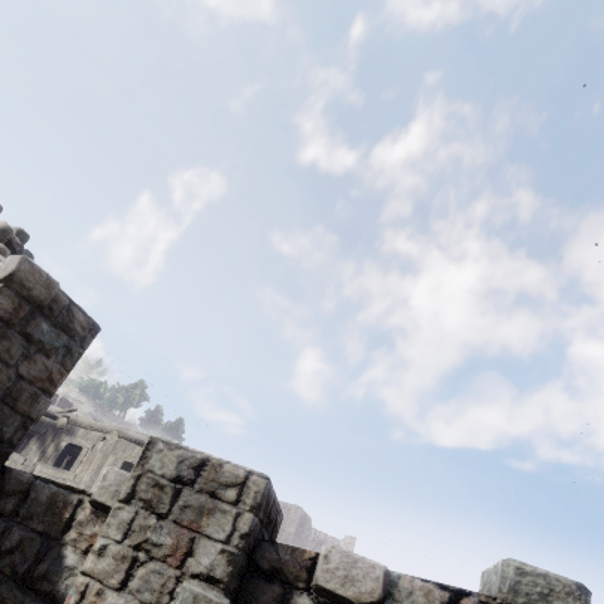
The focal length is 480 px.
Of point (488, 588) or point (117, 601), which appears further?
point (488, 588)

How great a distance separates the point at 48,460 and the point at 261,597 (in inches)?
562

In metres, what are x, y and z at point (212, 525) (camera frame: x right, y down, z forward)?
(-0.78, 1.94, 3.83)

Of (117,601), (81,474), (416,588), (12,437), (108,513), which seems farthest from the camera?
(81,474)

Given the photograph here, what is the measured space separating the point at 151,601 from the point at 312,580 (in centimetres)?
136

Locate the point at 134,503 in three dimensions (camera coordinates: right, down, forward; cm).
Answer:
(-152, 184, 400)

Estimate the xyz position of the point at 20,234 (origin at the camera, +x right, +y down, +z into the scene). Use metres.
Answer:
(-4.62, -1.04, 7.72)

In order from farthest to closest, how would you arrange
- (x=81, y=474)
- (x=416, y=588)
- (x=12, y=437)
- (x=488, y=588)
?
1. (x=81, y=474)
2. (x=12, y=437)
3. (x=488, y=588)
4. (x=416, y=588)

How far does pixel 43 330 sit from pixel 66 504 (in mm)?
2044

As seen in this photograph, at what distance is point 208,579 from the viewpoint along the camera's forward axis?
3.55 meters

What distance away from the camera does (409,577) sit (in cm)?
382

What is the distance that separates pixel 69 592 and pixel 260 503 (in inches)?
69.6

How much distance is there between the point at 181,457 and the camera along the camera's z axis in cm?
427

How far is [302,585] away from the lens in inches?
150

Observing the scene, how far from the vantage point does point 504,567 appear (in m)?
3.81

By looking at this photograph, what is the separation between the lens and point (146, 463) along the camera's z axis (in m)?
4.25

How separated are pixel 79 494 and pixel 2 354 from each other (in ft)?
5.76

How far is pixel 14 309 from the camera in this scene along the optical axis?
16.6 ft

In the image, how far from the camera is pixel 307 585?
382 centimetres

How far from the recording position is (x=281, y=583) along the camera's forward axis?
12.6 feet

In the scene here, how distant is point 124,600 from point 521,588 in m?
3.23
